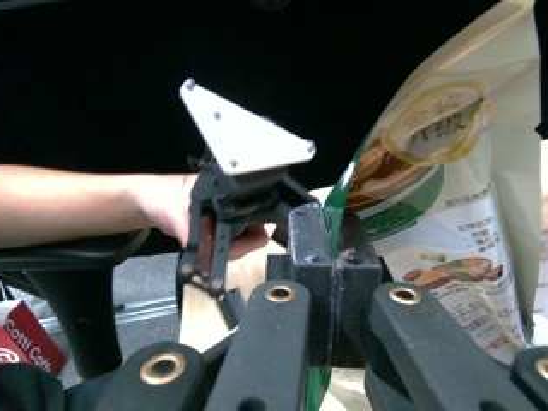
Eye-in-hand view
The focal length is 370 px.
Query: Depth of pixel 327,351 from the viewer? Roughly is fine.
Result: 8 cm.
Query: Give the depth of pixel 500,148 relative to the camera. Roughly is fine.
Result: 14 cm.
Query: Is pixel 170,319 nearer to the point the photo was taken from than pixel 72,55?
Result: No.
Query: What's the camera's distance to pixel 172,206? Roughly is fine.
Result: 31 cm.
